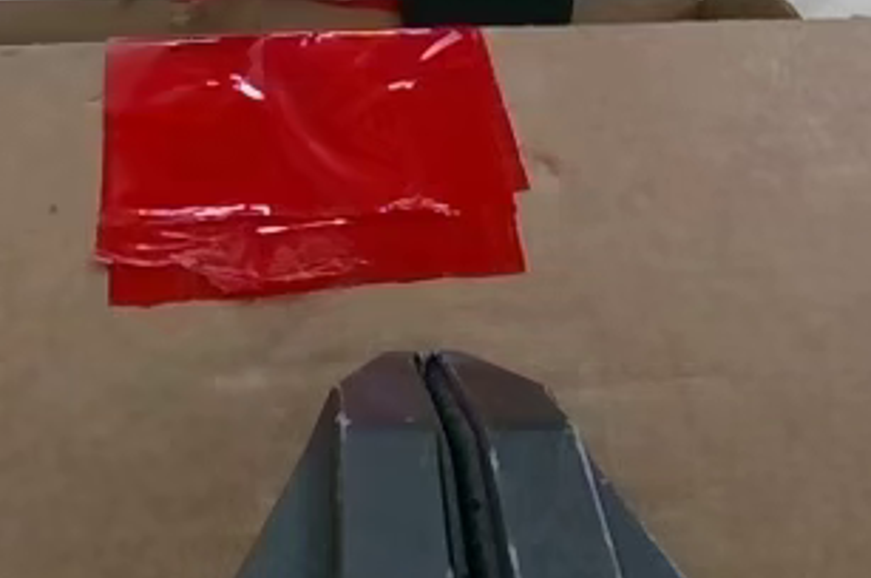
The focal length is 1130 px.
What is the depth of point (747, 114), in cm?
12.7
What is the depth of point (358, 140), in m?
0.125
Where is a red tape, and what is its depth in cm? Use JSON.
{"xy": [310, 162], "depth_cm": 12.3}
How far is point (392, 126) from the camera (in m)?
0.126
